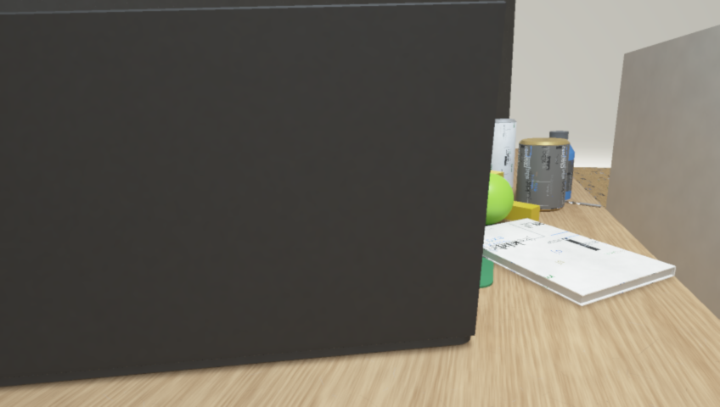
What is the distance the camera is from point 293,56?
8.35 inches

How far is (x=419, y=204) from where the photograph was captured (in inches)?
9.86

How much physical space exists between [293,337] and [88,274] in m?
0.135

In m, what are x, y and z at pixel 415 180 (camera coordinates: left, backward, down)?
(-0.034, -0.244, -0.014)

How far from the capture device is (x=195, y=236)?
0.800 feet

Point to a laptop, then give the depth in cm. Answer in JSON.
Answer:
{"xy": [241, 184], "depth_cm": 23.5}

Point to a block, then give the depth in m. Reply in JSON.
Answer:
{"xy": [524, 212], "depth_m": 0.573}

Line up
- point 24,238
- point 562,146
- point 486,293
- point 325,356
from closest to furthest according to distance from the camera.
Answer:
point 24,238
point 325,356
point 486,293
point 562,146

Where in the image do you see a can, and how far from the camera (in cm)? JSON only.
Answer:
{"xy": [542, 172], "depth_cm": 61.0}

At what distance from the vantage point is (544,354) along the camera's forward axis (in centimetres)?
28.6

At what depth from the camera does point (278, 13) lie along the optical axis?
0.204 meters

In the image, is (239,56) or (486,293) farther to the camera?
(486,293)

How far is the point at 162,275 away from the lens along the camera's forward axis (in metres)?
0.251

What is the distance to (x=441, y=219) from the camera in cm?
25.5

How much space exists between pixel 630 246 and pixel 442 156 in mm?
370

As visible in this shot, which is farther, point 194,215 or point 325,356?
point 325,356

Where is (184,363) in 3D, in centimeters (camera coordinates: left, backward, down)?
(12.2, -27.7, 11.2)

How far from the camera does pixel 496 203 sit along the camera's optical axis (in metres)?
0.531

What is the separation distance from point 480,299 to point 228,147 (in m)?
0.262

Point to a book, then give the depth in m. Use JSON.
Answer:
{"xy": [570, 261], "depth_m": 0.408}

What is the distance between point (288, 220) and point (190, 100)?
87mm
